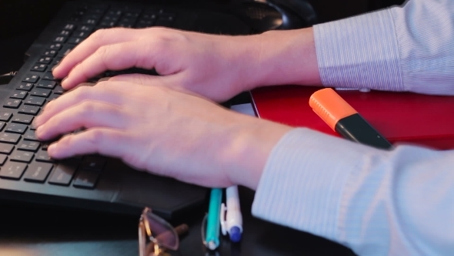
Set the gripper width for the highlighter cap: how wide is it in cm? Number only. -> 2.4
Give me the width of the orange highlighter, please. Give it in cm. Number only. -> 2.2
Does a 4.9 cm opening suffice to grasp the shirt cuff @ (x=359, y=52) across its width? -> no
What's the distance between the orange highlighter @ (x=345, y=119) and the highlighter cap @ (x=330, y=106) in cm? Number only. -> 2.0
